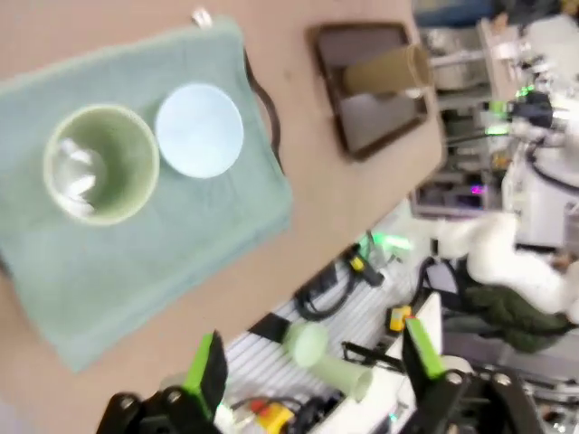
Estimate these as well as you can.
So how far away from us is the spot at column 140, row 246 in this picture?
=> approximately 37.2 cm
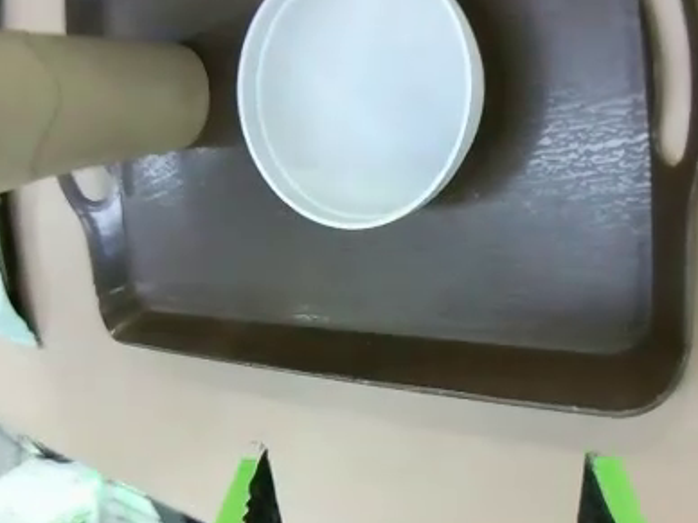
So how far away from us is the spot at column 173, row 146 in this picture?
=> approximately 39.7 cm
